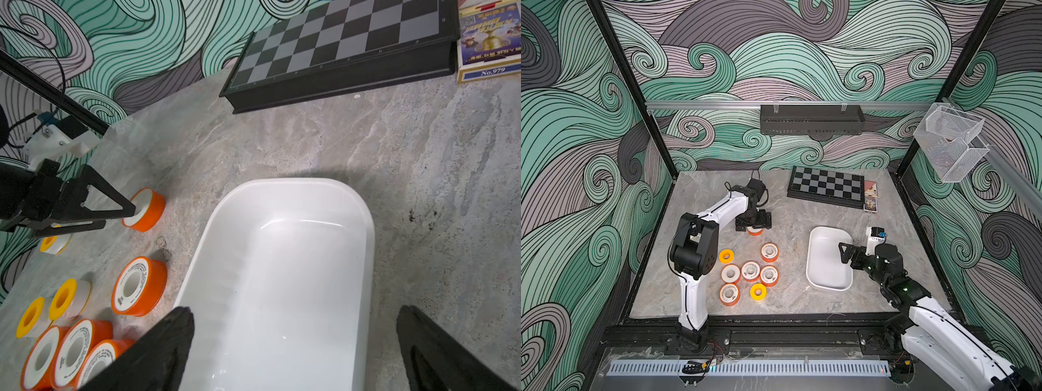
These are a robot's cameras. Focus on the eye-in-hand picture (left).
the card box at (494, 41) horizontal side vs hand: right
the card box at (494, 41) depth (from camera): 9 inches
